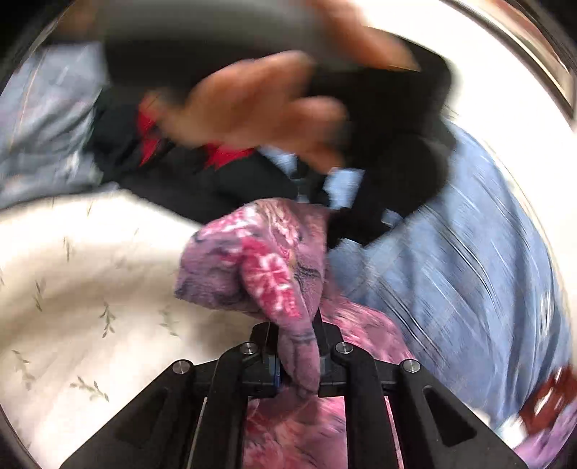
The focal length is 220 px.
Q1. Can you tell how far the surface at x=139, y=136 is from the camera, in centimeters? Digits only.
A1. 21.3

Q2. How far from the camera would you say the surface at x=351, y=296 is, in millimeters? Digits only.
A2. 310

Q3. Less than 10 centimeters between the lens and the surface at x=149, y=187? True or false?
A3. False

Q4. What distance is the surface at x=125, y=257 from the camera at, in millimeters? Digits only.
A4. 141

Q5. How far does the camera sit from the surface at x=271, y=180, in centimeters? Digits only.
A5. 30.8

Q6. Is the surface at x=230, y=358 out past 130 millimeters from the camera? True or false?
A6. False

